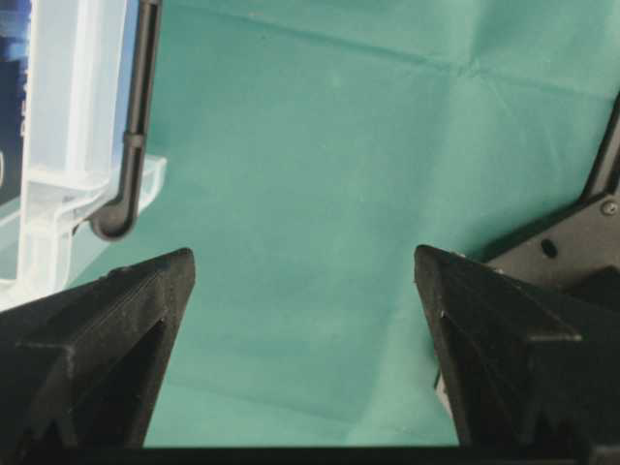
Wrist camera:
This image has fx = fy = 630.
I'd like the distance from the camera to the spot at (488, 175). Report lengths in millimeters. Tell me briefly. In this image, the depth of the spot at (488, 175) is roughly 378 mm.
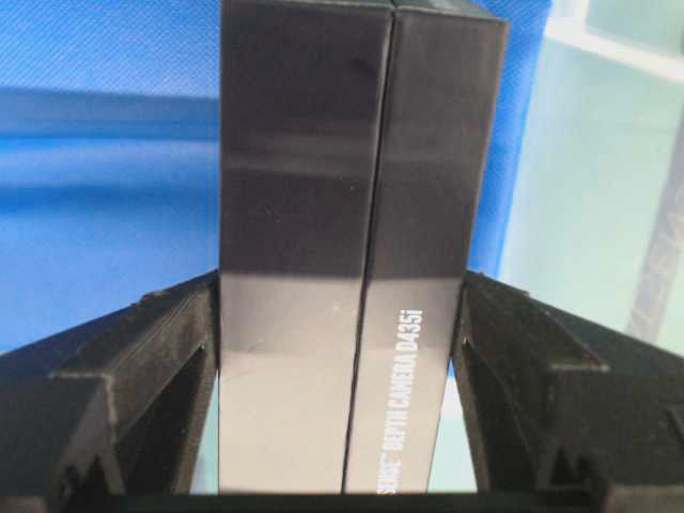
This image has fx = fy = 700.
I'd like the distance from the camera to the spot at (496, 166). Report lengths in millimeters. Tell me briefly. In this image, the depth of the spot at (496, 166) is roughly 237 mm.
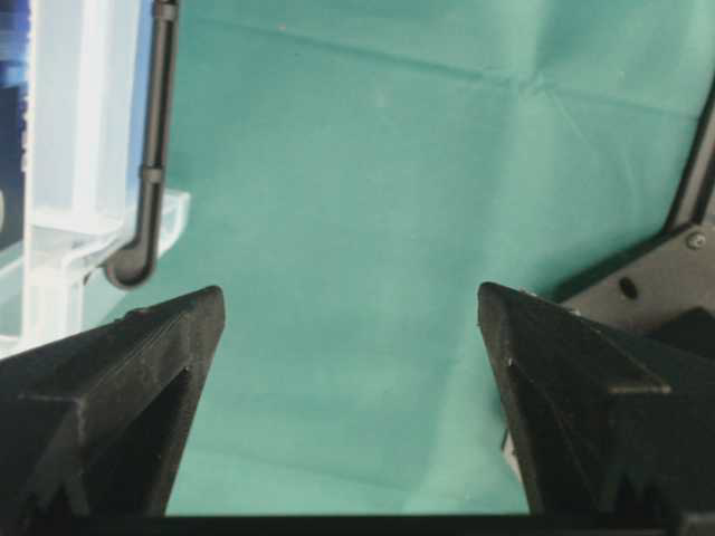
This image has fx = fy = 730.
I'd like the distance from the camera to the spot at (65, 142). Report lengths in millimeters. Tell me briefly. In this image, the depth of the spot at (65, 142) is roughly 213 mm.
